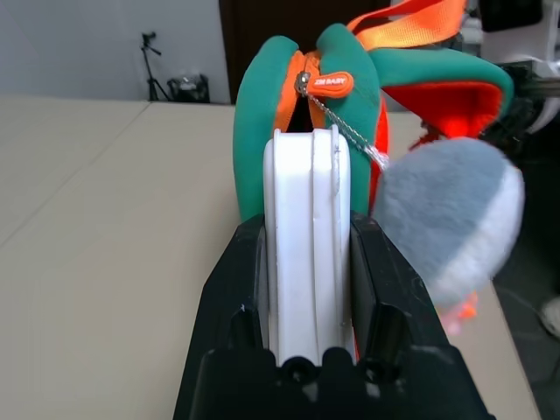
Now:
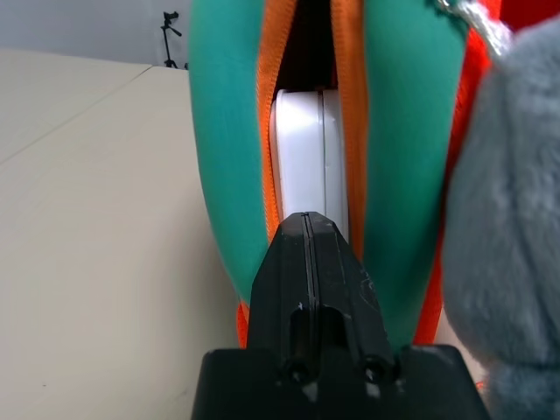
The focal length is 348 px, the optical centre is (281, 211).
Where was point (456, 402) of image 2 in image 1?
on the gripper
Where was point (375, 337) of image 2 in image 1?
on the gripper
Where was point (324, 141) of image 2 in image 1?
[313, 192]
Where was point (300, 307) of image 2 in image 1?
on the gripper
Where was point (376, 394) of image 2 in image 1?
on the gripper
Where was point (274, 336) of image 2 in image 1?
on the gripper
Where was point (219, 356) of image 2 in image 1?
on the gripper
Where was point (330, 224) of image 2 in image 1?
on the gripper
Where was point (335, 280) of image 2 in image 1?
on the gripper
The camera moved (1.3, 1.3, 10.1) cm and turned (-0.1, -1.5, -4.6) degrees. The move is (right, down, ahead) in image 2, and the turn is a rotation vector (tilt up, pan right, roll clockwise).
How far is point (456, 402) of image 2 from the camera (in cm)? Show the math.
Match in image 1: it moves with the camera, so can't triangulate
Depth by eye ≈ 5.5 cm
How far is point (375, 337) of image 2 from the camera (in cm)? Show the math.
Match in image 1: it moves with the camera, so can't triangulate
Depth by eye ≈ 7.0 cm
